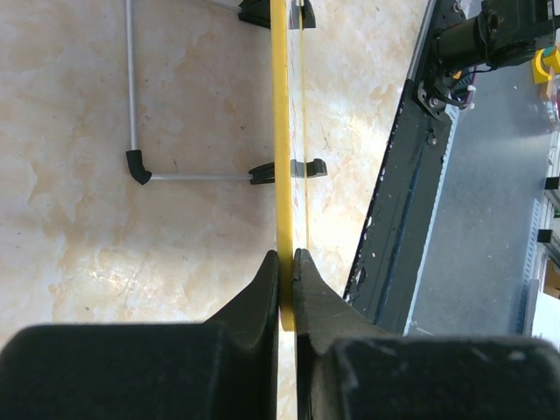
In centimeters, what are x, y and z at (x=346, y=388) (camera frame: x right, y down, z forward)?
(0.6, 1.5, 3.1)

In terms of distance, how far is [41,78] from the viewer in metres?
0.246

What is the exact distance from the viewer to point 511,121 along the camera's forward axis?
2.342 ft

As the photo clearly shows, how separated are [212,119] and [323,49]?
0.540 ft

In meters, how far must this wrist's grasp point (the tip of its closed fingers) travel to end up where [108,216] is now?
0.174

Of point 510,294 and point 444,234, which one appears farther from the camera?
point 510,294

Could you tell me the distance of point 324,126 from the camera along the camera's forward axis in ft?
1.323

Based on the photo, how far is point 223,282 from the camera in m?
0.325

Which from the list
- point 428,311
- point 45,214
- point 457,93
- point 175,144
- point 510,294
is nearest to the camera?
point 45,214

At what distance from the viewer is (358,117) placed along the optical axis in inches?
17.23

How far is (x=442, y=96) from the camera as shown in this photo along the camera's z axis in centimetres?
53.5

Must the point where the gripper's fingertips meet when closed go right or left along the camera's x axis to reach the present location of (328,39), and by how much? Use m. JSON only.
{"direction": "right", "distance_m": 0.049}

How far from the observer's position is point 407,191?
0.495 m

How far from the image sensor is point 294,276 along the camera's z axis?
0.116 meters

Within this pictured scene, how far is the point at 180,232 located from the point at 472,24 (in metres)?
0.453

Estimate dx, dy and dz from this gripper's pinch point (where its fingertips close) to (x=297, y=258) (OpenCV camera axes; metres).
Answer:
(0.003, -0.003, -0.019)

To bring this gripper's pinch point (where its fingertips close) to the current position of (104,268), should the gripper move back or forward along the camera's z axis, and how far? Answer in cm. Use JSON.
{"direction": "forward", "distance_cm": 11.8}

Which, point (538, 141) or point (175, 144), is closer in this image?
point (175, 144)

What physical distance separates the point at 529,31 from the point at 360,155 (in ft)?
0.778

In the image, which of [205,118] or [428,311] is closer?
[205,118]

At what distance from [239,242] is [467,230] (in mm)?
422

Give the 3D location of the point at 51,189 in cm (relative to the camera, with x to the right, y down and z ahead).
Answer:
(-14.9, -1.3, 24.8)

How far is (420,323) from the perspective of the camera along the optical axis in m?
0.504

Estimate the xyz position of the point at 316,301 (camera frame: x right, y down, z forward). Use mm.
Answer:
(9, 23, 93)

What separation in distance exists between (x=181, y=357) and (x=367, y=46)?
1.580 ft

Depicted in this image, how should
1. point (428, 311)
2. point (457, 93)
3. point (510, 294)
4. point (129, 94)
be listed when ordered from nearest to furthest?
point (129, 94) → point (428, 311) → point (457, 93) → point (510, 294)

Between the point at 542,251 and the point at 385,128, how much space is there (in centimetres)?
58.3
